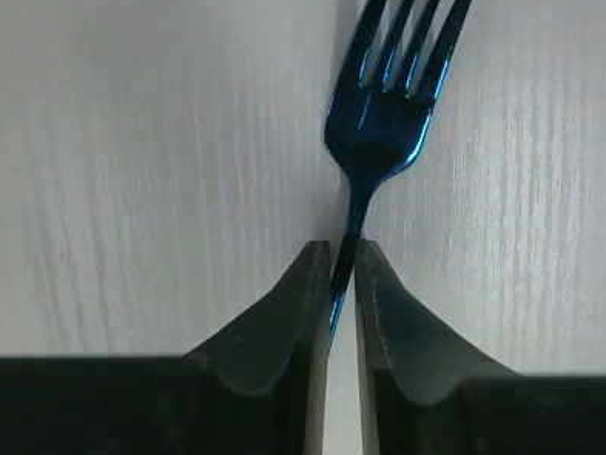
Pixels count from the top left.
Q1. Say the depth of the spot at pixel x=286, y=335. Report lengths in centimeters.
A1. 9.0 centimeters

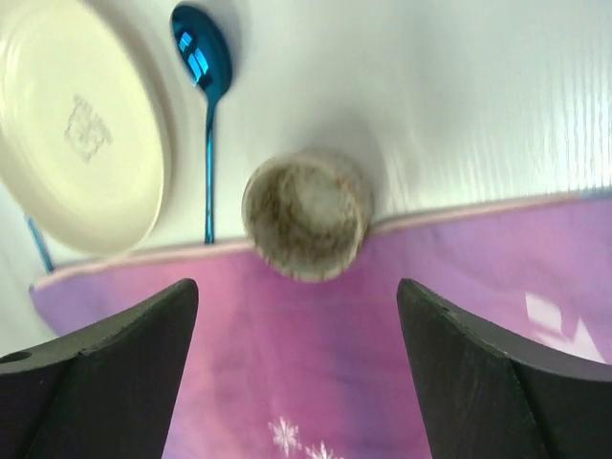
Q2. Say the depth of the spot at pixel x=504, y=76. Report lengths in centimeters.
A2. 17.1 centimeters

